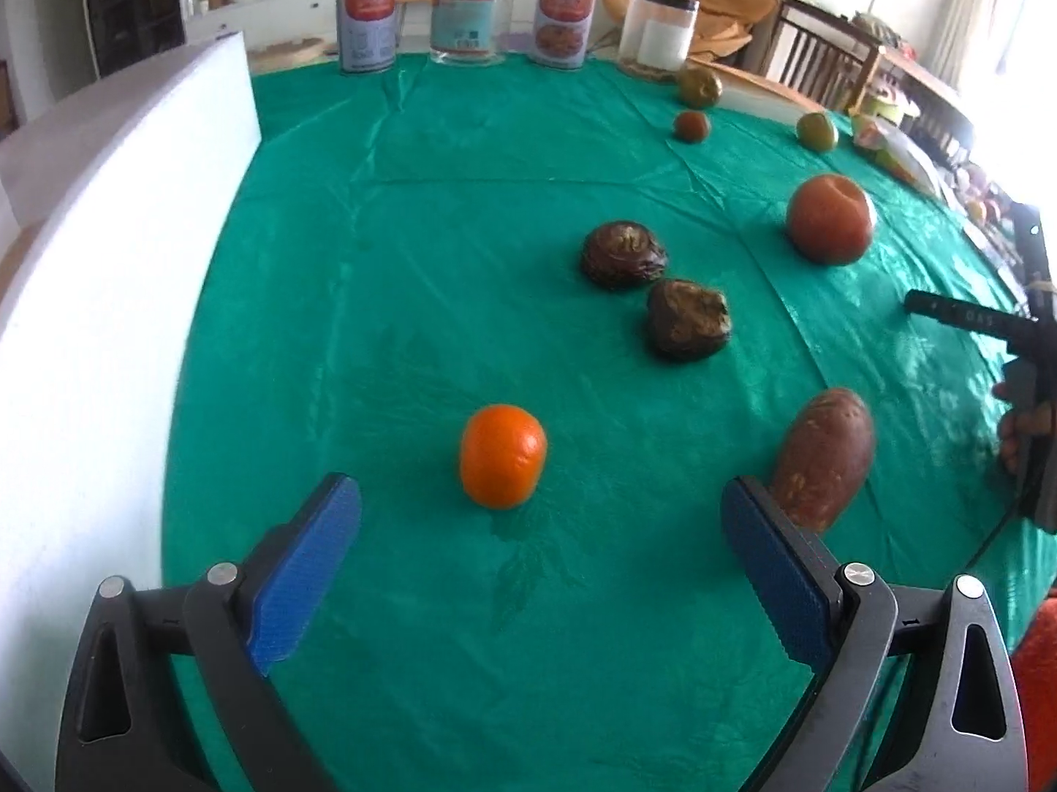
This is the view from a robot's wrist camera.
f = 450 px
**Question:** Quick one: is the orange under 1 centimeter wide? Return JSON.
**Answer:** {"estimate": false}

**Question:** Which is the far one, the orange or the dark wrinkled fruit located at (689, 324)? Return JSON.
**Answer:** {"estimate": "dark wrinkled fruit"}

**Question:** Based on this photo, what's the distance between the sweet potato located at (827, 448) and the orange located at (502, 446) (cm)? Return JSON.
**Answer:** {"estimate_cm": 11.8}

